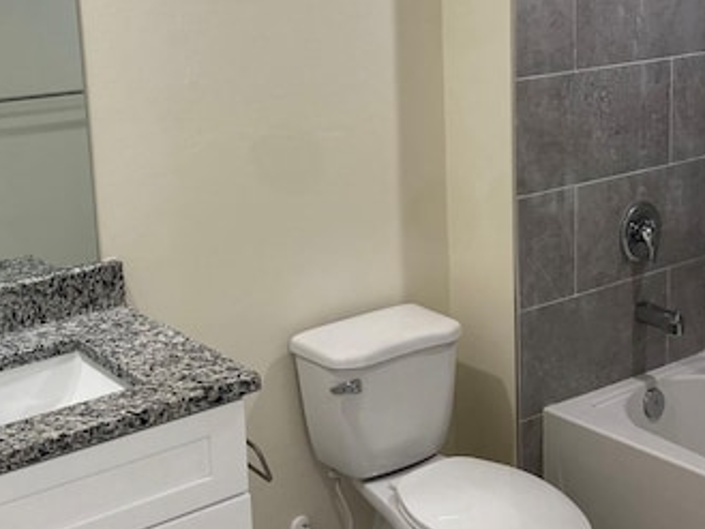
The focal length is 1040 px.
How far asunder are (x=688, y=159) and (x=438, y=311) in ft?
2.73

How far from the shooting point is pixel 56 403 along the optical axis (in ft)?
6.65

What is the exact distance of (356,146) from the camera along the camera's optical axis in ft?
8.57

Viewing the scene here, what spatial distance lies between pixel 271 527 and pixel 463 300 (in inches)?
31.0

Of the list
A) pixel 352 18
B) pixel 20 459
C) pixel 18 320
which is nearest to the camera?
pixel 20 459

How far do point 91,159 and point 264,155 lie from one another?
17.7 inches

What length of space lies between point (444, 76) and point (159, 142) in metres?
0.85

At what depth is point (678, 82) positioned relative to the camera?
294 centimetres

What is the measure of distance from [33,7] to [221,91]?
0.49 metres

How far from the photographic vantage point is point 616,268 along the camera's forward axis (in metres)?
2.93

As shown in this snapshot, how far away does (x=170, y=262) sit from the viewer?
2.36 m

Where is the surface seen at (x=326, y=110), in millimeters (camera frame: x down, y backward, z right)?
(-378, -2532, -63)

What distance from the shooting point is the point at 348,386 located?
249 centimetres

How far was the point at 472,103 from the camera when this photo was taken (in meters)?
2.70

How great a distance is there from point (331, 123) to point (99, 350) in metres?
0.87

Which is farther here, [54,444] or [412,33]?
[412,33]

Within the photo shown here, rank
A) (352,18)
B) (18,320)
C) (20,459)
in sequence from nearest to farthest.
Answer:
(20,459), (18,320), (352,18)

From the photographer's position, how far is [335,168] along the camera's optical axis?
2587mm

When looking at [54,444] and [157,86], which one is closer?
[54,444]

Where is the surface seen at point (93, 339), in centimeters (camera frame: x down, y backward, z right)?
(15, -207, -52)

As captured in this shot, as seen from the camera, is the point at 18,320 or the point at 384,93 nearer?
the point at 18,320

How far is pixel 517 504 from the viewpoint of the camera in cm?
238

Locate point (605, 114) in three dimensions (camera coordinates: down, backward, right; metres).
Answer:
(-0.39, -2.78, 0.65)
